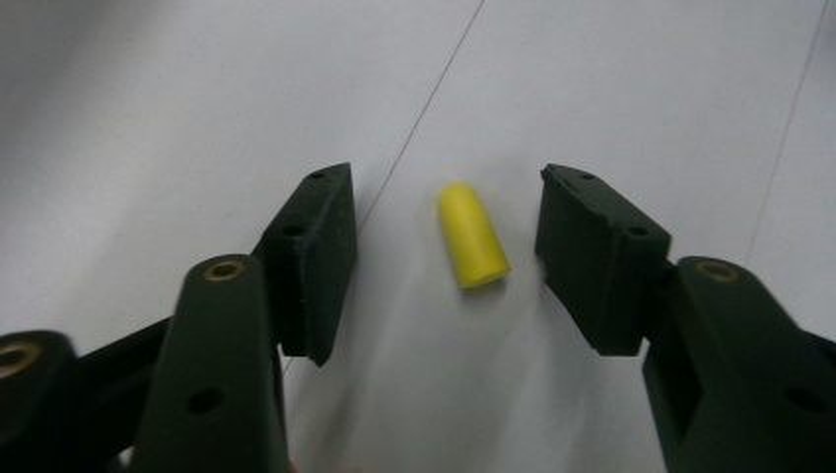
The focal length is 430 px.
The yellow foam earplug at 480,261 measures 11mm across.
A ruler laid along the yellow foam earplug at 480,261 would read about 25mm.
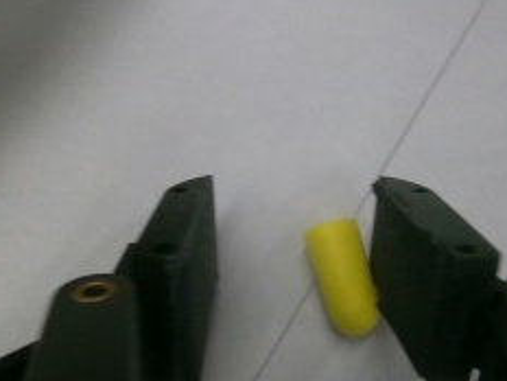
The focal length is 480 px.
The small yellow foam earplug at 335,239 measures 11mm across.
A ruler laid along the small yellow foam earplug at 335,239 would read about 25mm.
